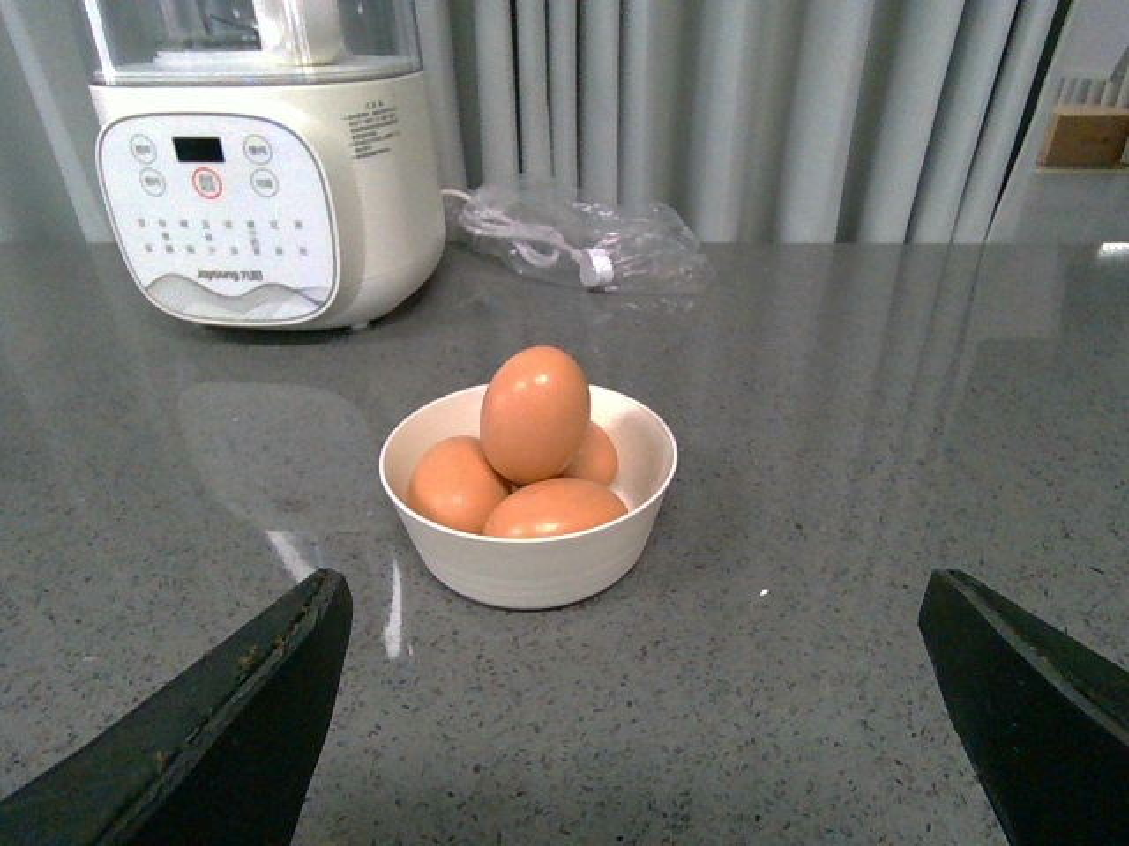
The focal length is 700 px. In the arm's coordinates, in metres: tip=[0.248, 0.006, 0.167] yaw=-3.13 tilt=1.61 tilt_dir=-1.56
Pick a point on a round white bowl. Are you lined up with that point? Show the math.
Round white bowl: pixel (530, 556)
Spot straight below the gripper: below the picture
Error right in the picture ≈ -0.023 m
Error up in the picture ≈ 0.109 m
Picture right, in the arm's axes = (cos(yaw), sin(yaw)) = (cos(-3.13), sin(-3.13)) = (-1.000, -0.012)
Picture up, in the arm's axes = (-sin(yaw), cos(yaw)) = (0.012, -1.000)
Move = error right × picture right + error up × picture up = -0.023 × (-1.000, -0.012) + 0.109 × (0.012, -1.000) = (0.024, -0.109) m
Target = tip + move = (0.248, 0.006) + (0.024, -0.109) = (0.272, -0.103) m
Distance to move = √(0.024² + (-0.109)²) = 0.112 m
Lined up (within 0.02 m)? 0.112 ≥ 0.02, so no
